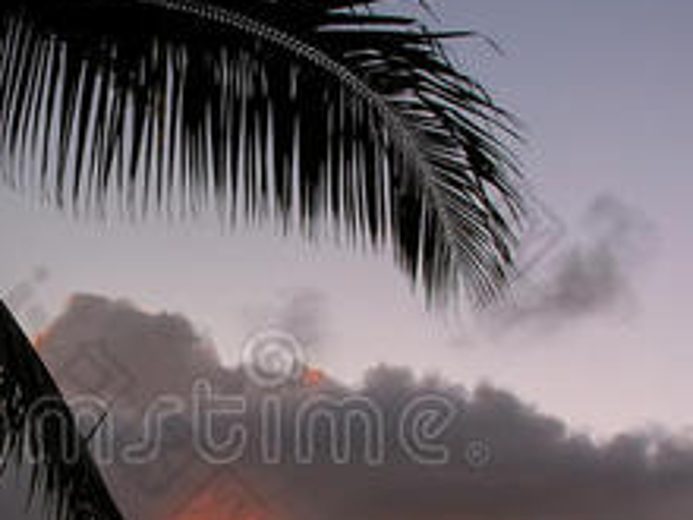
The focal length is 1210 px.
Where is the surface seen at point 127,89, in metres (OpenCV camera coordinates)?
(-0.79, -0.61, 4.36)

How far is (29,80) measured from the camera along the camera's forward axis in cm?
447

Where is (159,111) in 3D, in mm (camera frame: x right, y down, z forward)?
(-670, -528, 4337)

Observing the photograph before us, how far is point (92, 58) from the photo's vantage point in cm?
435

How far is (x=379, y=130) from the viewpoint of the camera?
4.35 metres

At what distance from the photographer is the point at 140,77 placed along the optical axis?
14.1ft

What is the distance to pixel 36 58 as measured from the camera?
175 inches

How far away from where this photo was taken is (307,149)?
171 inches

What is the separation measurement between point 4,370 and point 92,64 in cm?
135

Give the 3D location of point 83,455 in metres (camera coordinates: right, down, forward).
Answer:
(-1.12, 0.83, 5.03)

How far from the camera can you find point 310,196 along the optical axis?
14.3 ft

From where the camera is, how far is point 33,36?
174 inches

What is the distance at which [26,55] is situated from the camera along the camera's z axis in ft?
14.6
